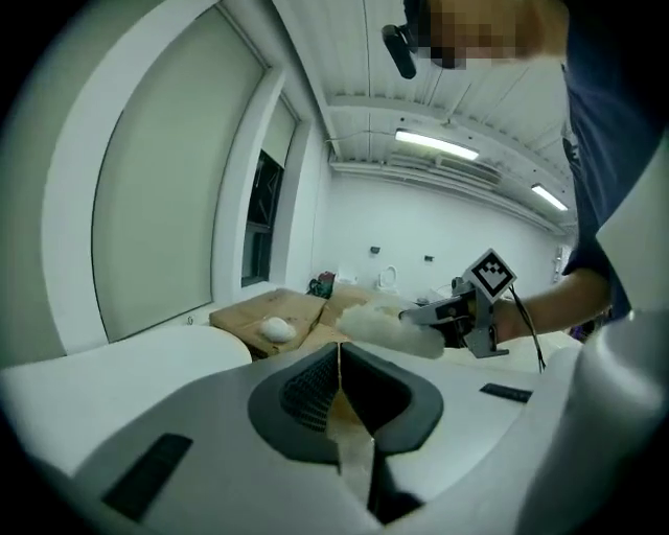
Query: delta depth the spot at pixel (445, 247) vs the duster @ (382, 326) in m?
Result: 2.57 m
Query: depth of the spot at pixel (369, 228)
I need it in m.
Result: 2.99 m
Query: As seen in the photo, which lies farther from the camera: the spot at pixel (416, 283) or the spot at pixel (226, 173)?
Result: the spot at pixel (416, 283)
